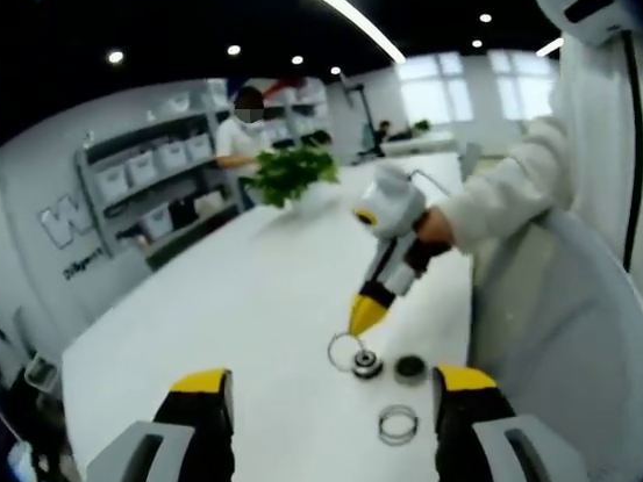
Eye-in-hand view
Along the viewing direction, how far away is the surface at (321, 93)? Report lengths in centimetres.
408.5 cm
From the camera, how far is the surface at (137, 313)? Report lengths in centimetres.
64.0 cm
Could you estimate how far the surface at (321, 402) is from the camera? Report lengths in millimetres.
266 mm
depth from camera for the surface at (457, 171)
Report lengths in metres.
1.092 m
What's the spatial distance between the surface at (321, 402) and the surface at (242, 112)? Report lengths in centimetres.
183.6 cm
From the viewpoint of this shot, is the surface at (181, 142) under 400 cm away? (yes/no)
yes
